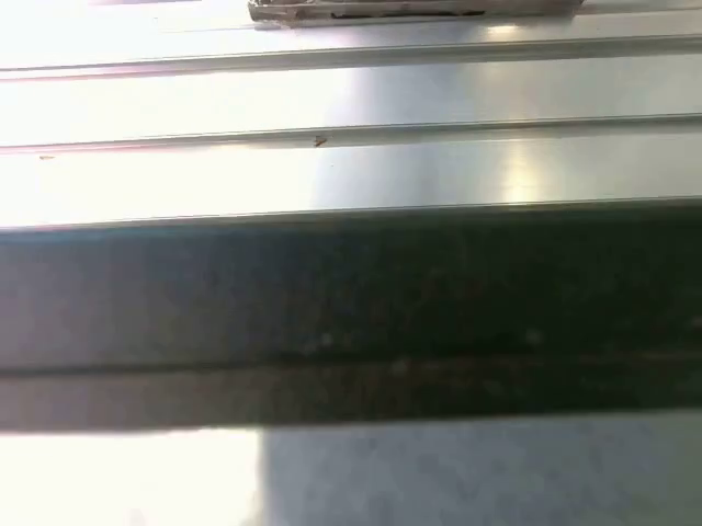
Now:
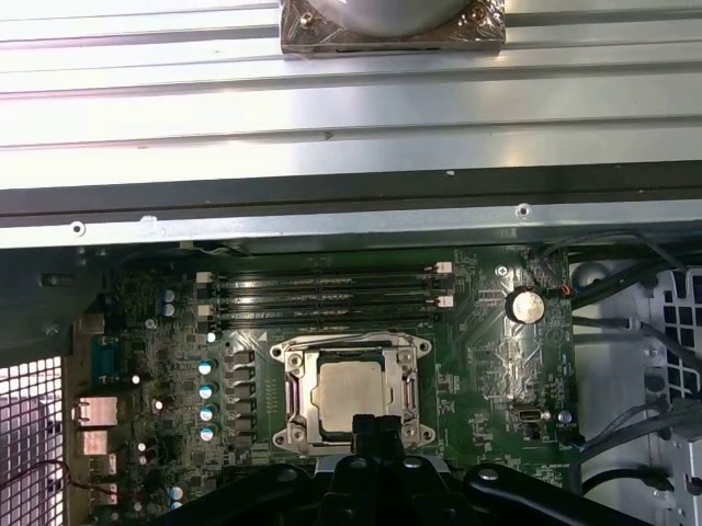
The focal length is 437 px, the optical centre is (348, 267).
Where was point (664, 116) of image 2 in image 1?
out of view
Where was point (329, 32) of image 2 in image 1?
out of view
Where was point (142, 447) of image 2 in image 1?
out of view
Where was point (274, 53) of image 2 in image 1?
[241, 21]
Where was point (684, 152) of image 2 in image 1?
out of view
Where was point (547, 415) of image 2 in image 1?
out of view
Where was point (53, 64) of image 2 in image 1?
out of view
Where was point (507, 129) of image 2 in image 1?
[584, 131]
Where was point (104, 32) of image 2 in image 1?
out of view
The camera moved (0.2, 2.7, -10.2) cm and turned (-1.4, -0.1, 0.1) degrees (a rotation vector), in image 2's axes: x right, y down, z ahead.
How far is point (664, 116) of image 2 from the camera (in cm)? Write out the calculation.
In image 1: out of view, so can't triangulate
Depth ≈ 30.5 cm
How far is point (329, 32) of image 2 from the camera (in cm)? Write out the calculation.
In image 1: out of view, so can't triangulate
Depth ≈ 30.8 cm
